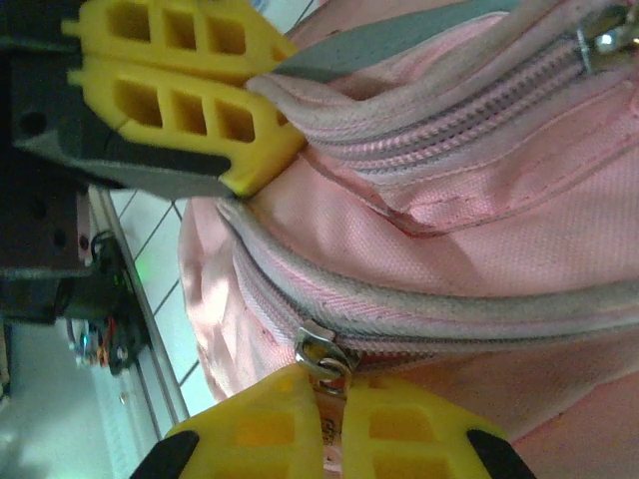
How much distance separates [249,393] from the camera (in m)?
0.08

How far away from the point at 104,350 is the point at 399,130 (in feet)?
1.69

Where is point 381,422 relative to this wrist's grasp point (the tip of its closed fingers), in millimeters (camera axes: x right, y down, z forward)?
(9, -2, -23)

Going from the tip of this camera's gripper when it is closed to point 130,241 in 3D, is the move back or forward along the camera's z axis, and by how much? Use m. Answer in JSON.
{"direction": "forward", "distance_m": 0.443}

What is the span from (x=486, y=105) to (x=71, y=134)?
0.302ft

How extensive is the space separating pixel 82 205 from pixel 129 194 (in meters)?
0.50

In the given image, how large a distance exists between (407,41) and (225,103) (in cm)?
4.8

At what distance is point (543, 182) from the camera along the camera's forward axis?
0.08 meters

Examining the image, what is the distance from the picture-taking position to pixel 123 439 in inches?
16.93

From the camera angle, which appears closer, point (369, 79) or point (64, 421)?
point (369, 79)

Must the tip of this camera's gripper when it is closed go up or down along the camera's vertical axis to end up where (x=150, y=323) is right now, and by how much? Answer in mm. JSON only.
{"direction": "down", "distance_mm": 59}

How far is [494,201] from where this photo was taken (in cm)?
8.0

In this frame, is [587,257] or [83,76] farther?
[83,76]

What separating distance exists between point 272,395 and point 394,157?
5.2cm

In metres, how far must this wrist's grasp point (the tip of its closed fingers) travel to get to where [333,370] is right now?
0.01

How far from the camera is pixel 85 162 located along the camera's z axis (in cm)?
9.3

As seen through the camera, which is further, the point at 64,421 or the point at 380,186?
the point at 64,421

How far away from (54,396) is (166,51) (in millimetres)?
628

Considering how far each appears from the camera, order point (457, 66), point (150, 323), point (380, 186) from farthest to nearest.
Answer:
point (150, 323) > point (380, 186) > point (457, 66)

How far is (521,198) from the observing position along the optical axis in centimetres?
8.1

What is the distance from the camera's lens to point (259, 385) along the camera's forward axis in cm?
7.9

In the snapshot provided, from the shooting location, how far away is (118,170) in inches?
3.83

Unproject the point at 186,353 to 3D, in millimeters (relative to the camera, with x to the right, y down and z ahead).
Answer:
(-136, 112, 402)

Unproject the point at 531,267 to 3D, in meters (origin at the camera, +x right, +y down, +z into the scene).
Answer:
(0.042, 0.005, 0.077)

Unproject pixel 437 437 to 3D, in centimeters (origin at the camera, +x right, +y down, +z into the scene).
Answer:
(1.8, 3.0, 6.1)

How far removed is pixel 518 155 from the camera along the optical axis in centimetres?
7.7

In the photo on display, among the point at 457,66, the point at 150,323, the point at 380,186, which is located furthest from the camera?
the point at 150,323
